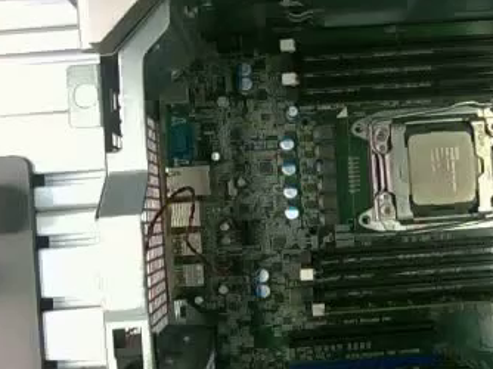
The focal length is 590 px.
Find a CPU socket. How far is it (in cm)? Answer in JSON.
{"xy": [439, 160], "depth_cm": 35.3}
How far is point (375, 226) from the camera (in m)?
0.357
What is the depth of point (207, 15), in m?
0.316
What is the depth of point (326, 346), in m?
0.353
